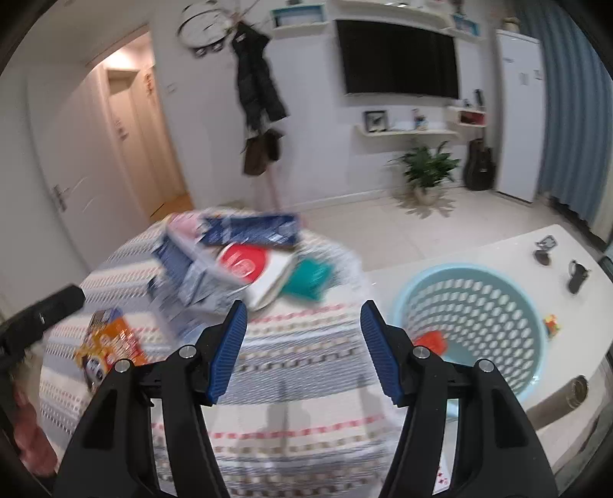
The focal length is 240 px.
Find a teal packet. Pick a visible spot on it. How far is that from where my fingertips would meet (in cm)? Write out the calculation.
Where the fingertips would meet: at (307, 314), depth ~ 12.9 cm
Teal packet: at (310, 277), depth ~ 25.0 cm
Ahead = object depth - fingertip depth = 25.0 - 12.9 = 12.1 cm
Right of the fingertips ~ 0.5 cm
Down from the fingertips ~ -0.6 cm
Straight-line distance = sqrt(ahead**2 + right**2 + down**2) = sqrt(12.1**2 + 0.5**2 + (-0.6)**2) = 12.1 cm
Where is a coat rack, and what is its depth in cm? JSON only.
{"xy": [261, 95], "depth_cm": 107.5}
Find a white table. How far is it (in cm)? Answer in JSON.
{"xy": [498, 249], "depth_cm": 68.9}
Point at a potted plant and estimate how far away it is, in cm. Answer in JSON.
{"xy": [425, 172], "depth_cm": 151.7}
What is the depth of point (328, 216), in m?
1.84
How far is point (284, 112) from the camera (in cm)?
122.6
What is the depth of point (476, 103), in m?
1.48
